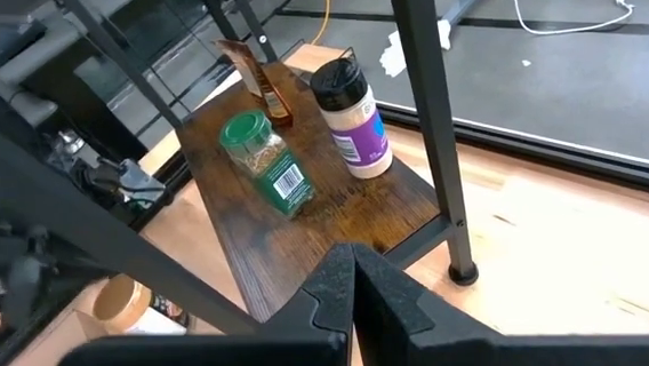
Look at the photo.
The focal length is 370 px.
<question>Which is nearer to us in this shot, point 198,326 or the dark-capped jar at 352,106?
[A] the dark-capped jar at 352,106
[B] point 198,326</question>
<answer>A</answer>
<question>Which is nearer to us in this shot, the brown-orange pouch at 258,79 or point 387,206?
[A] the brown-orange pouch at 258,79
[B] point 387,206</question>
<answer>B</answer>
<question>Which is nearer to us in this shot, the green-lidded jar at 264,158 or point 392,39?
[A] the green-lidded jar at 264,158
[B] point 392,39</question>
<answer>A</answer>
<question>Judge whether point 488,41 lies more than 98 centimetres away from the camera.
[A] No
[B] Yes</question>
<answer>B</answer>
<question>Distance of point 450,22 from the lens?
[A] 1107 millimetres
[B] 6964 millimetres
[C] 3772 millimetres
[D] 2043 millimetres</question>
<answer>D</answer>
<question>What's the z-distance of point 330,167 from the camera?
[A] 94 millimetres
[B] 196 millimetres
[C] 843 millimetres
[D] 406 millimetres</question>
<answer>D</answer>
